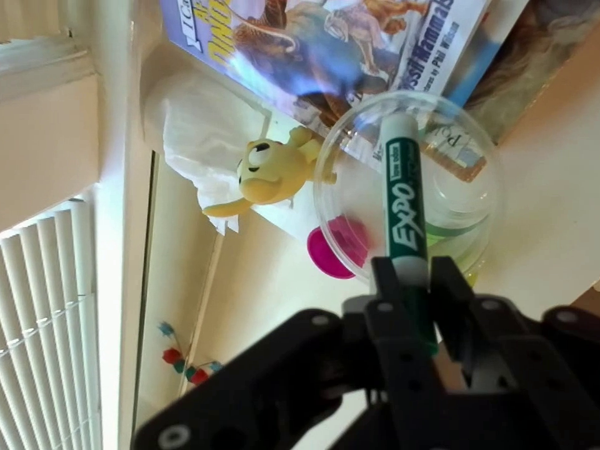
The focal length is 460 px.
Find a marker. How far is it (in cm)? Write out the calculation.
Pixel: (405, 225)
Edges: (385, 236), (425, 232)
Size in pixels = sqrt((425 - 385)**2 + (236 - 232)**2) = 40 px
Actual size ~ 1.5 cm
Distance = focal length * actual size / size in pixels = 460 * 1.5 / 40 = 17.2 cm
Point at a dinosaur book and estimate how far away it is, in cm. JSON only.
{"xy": [317, 54], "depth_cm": 29.5}
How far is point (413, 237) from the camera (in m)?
0.172
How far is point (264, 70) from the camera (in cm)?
32.8
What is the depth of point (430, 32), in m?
0.248
